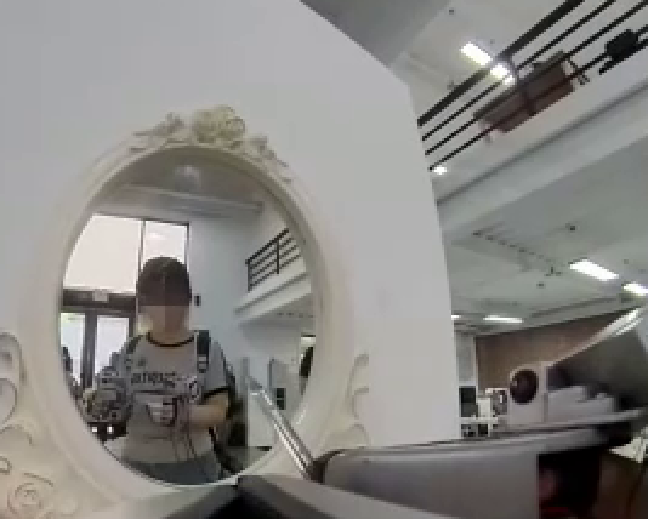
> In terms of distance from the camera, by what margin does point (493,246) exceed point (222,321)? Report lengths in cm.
about 369.5 centimetres
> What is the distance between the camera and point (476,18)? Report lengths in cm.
about 345.7 centimetres
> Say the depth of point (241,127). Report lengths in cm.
about 73.2 centimetres
